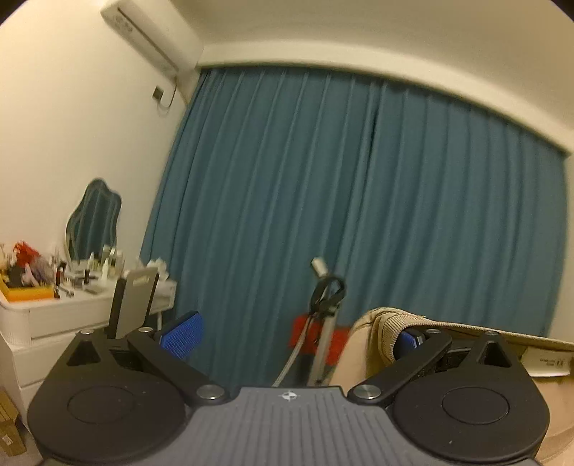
- estimated 3D distance, the spot at pixel (445,47) to the spot at pixel (258,204): 1.66 m
- lens-to-spot at pixel (445,47) distance: 1.13 m
- depth reading for the spot at pixel (385,264): 1.51 m
- camera-to-spot at pixel (258,204) distance: 1.63 m
- estimated depth of the spot at pixel (405,225): 1.48 m
- the spot at pixel (87,259) distance to camera: 1.23 m
